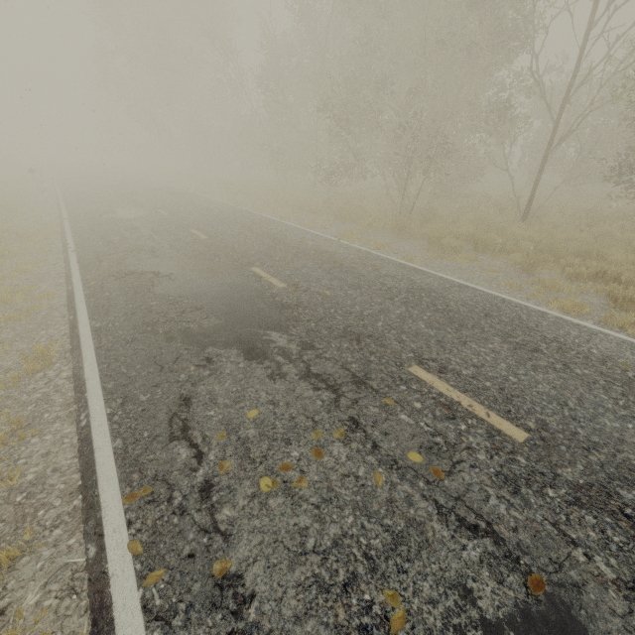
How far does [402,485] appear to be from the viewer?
2.91 m

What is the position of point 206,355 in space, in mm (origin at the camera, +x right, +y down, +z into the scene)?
(-1659, 573, 4762)

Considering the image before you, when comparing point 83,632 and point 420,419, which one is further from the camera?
point 420,419

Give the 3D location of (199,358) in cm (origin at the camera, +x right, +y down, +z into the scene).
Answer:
(-174, 61, 471)

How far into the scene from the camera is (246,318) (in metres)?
5.67

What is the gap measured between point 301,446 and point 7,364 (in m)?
5.05

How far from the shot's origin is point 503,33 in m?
11.4

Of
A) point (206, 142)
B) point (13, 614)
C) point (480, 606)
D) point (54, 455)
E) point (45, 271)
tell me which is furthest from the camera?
point (206, 142)

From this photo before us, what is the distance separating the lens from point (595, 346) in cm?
493

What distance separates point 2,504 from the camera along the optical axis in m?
3.06

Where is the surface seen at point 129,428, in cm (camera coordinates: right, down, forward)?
(-216, 127, 364)

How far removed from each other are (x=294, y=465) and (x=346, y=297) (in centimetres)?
387

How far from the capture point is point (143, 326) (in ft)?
18.3

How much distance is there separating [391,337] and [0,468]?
502 cm

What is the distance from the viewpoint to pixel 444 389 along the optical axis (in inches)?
157

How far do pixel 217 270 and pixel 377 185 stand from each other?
16081mm

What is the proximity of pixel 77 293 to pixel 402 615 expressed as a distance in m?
8.03

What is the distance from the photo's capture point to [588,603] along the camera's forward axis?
2.15 m

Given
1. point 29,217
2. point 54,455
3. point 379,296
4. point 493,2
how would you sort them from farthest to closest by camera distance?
point 29,217
point 493,2
point 379,296
point 54,455

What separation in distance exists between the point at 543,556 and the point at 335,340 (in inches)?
130

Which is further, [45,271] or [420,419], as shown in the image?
[45,271]

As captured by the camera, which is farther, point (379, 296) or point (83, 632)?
point (379, 296)
